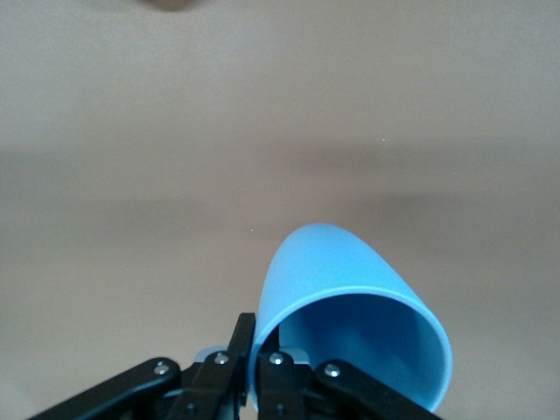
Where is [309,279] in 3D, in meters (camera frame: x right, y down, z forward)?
(0.011, 0.027, 0.134)

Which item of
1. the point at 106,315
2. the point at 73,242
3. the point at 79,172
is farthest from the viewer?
the point at 106,315

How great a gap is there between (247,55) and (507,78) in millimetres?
299

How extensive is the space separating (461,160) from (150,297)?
459 millimetres

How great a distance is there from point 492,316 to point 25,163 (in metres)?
0.676

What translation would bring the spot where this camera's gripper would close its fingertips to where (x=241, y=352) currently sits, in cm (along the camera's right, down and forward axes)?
(-0.4, -0.8, -3.9)

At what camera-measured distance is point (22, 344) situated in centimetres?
51.2

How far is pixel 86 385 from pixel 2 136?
1.312 feet

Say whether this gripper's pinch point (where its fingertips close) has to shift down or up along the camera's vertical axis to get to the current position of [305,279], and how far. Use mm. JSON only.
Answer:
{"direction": "up", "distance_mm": 33}

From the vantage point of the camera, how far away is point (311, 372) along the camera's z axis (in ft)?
0.383

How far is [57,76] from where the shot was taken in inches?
14.92

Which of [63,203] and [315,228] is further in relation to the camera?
[63,203]

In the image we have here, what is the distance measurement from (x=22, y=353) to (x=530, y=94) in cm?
79.0

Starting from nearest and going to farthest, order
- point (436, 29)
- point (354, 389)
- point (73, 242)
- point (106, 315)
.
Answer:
point (354, 389) < point (436, 29) < point (73, 242) < point (106, 315)

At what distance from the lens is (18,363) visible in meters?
0.526

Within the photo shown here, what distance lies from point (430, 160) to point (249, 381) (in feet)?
1.227

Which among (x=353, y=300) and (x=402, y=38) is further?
(x=402, y=38)

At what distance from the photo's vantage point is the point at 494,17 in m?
0.365

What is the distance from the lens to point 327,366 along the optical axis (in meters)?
0.111

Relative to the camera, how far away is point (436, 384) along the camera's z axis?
138 mm

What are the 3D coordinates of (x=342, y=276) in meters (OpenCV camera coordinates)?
(0.023, 0.025, 0.131)

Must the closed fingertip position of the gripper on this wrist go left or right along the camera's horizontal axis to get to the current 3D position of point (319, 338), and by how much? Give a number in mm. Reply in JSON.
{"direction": "right", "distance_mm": 33}

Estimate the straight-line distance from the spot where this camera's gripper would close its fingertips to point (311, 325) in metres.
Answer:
0.055

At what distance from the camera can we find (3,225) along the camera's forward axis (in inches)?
17.40

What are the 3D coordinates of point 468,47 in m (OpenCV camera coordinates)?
(0.208, -0.183, 0.375)

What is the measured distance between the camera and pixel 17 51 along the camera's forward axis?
1.212ft
